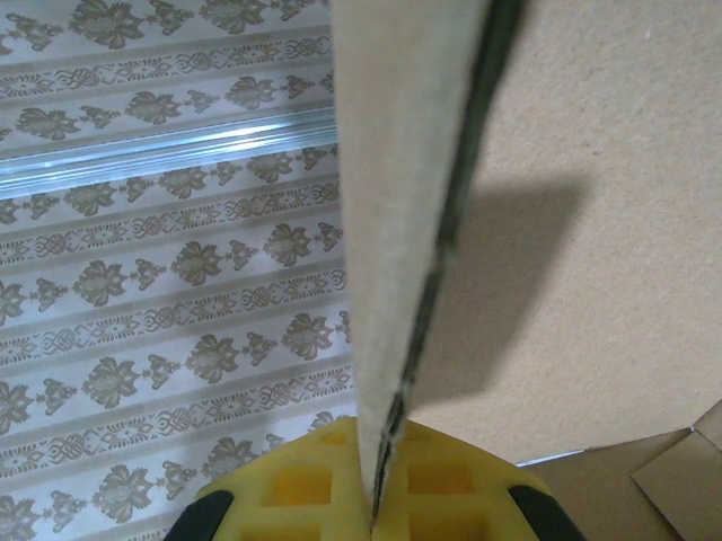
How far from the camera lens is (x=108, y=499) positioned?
552 mm

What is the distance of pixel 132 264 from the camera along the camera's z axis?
25.01 inches

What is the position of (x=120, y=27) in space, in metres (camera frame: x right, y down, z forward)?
(-0.267, -0.265, 0.476)

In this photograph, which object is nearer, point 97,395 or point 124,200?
point 97,395

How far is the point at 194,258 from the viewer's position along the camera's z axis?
0.647 meters

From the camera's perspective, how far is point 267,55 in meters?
0.566

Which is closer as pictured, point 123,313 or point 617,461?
point 617,461

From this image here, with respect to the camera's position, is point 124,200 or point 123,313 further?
point 124,200

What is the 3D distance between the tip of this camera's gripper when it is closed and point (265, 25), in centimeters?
55.2

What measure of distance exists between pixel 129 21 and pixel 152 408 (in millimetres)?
470

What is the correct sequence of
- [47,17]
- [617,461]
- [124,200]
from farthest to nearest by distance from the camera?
[124,200], [47,17], [617,461]

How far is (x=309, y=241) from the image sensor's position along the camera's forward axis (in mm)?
672

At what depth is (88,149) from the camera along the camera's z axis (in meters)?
0.639

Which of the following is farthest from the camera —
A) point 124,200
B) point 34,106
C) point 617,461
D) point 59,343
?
point 124,200

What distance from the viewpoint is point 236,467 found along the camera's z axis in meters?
0.577

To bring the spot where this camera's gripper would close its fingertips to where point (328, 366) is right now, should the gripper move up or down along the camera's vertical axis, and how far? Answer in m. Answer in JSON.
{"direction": "down", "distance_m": 0.101}

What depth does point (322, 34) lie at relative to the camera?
555mm

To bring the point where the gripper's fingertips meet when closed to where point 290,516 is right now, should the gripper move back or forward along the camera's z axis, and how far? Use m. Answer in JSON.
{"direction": "back", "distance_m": 0.033}

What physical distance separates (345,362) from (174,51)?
1.491 feet

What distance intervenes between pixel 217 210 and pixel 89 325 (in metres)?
0.239

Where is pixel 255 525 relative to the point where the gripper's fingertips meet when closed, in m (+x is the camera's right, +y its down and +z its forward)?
(-0.016, -0.002, -0.035)

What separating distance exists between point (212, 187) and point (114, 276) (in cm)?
19.2

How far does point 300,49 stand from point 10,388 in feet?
1.925

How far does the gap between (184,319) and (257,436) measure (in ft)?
0.633

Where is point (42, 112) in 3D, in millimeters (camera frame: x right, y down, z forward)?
(-413, -203, 558)

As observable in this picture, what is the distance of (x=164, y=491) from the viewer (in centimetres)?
56.0

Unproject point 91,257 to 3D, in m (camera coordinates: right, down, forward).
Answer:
(-0.394, -0.018, 0.632)
